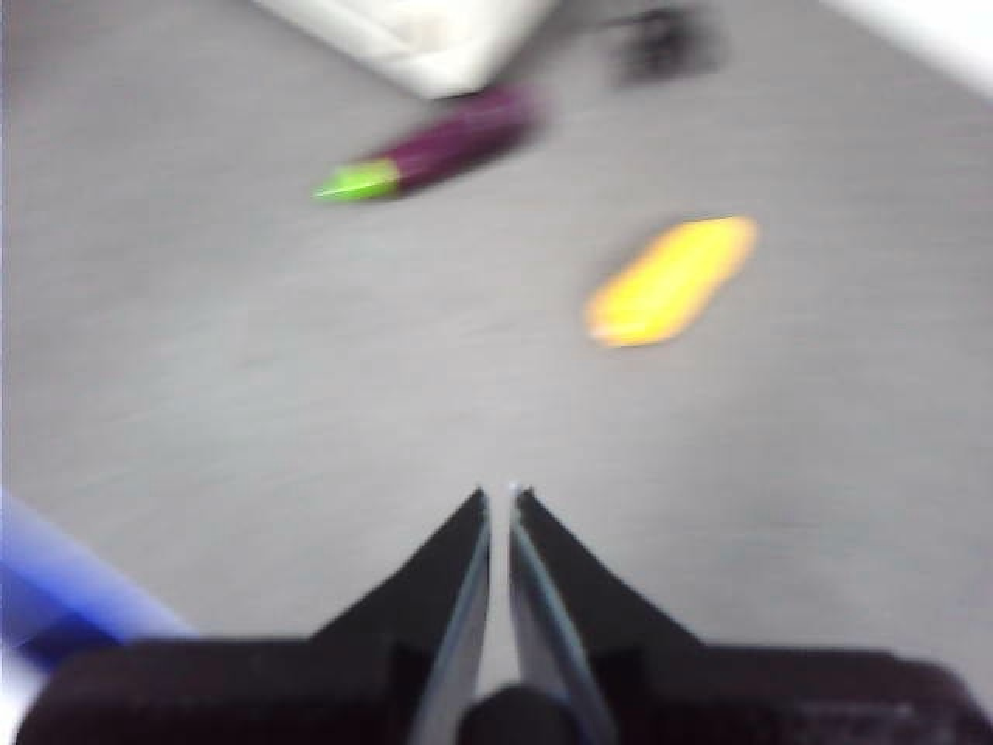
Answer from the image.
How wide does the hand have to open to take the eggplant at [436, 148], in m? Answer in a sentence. The eggplant at [436, 148] measures 0.038 m across.
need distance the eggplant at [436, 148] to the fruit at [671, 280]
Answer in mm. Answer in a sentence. The straight-line distance between the eggplant at [436, 148] and the fruit at [671, 280] is 189 mm.
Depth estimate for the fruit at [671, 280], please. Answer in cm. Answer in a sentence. The camera sees the fruit at [671, 280] at a depth of 47.8 cm.
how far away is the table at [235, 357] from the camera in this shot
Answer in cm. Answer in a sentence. Seen from the camera, the table at [235, 357] lies at a depth of 43.8 cm.
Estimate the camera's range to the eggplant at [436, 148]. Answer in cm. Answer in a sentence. Relative to the camera, the eggplant at [436, 148] sits at a depth of 49.6 cm.
